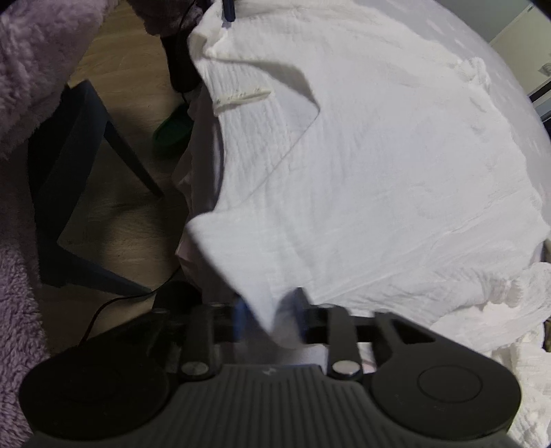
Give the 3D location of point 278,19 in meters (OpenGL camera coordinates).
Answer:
(0.009, 0.285, -0.258)

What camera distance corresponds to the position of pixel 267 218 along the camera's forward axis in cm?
19.3

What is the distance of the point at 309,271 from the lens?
18.8cm

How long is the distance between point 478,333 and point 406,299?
0.461 feet

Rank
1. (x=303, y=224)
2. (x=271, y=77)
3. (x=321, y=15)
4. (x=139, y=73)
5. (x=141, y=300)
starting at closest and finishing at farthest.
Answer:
(x=303, y=224) → (x=271, y=77) → (x=321, y=15) → (x=141, y=300) → (x=139, y=73)

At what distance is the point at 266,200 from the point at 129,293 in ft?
1.562

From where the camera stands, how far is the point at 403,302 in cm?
20.2

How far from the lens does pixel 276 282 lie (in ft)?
0.566

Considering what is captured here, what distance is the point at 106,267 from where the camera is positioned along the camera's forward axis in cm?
61.2

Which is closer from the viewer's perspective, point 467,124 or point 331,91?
point 331,91

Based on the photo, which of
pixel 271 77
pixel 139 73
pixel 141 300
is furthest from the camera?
pixel 139 73

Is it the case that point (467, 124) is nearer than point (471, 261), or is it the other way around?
point (471, 261)

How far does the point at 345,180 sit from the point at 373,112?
104 mm

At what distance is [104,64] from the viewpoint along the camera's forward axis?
0.757 metres

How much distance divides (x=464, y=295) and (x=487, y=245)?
0.095m

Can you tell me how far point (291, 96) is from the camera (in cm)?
22.9

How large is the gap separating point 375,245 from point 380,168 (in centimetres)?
7.8

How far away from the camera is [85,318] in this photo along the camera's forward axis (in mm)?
566

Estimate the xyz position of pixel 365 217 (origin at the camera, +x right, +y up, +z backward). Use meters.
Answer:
(0.080, 0.013, -0.212)

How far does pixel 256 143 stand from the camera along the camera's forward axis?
0.210 m

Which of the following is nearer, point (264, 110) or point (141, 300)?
point (264, 110)

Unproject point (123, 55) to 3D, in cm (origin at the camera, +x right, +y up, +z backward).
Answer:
(-64.5, 77.0, -78.4)

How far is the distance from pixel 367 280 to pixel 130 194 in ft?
2.310
